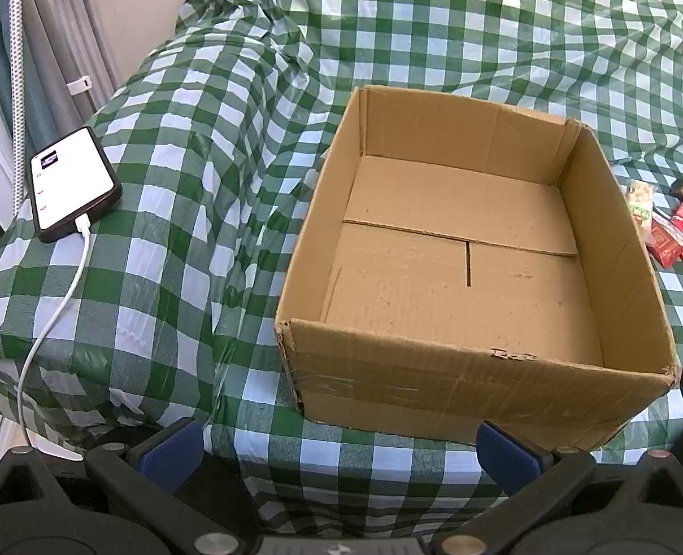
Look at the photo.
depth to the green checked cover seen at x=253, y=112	0.506 metres
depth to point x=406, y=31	0.625 metres
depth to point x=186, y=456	0.117 metres
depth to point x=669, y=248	0.447 metres
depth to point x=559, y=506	0.065 metres
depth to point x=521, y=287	0.391 metres
